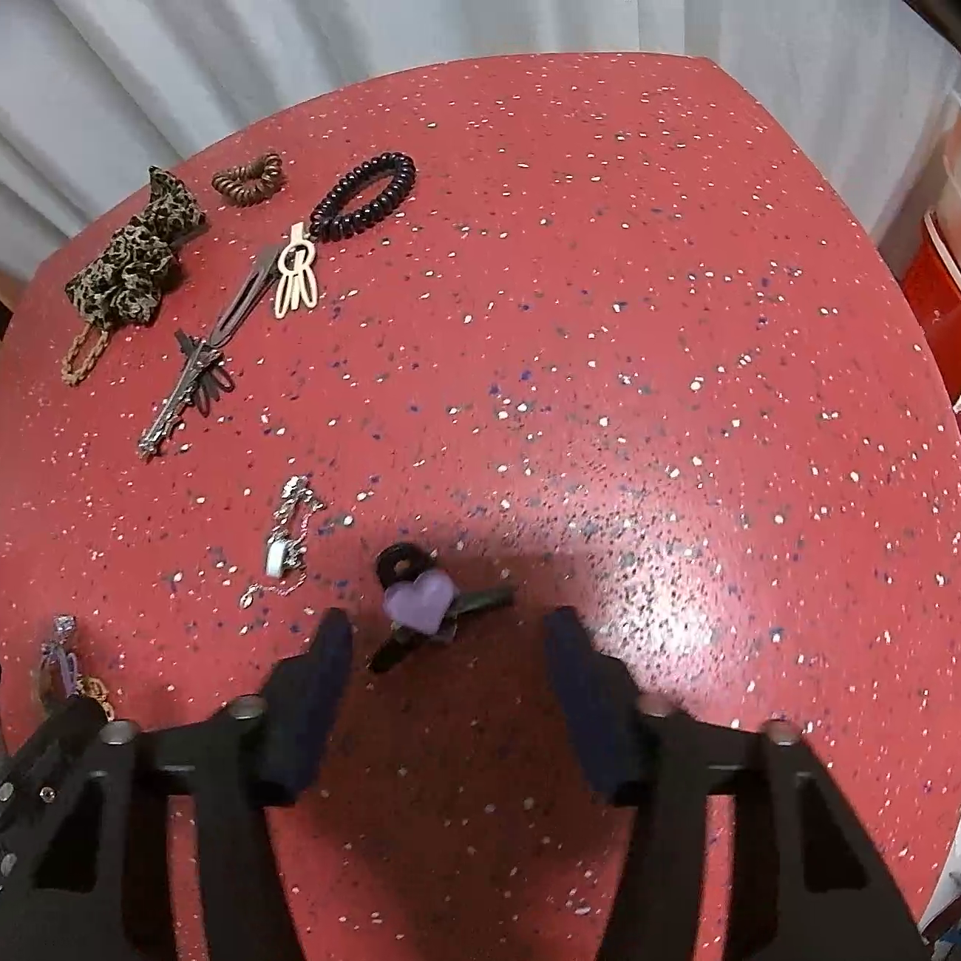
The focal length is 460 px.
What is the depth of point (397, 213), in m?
0.185
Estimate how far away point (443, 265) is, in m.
0.171
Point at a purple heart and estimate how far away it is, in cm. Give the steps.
Pixel: (421, 602)
Edges: (404, 624), (434, 568)
Apparent span = √((434 − 404)² + (624 − 568)²) = 64 px
Real span ≈ 1.7 cm
Depth = focal length × real span / apparent span = 460 × 1.7 / 64 = 12.2 cm
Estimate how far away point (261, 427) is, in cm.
17.1
